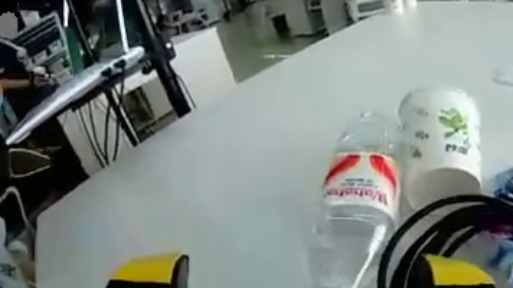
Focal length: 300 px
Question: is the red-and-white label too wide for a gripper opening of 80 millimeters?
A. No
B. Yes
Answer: A

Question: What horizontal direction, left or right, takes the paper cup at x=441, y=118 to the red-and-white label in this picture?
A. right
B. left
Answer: B

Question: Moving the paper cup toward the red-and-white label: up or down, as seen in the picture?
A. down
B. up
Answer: A

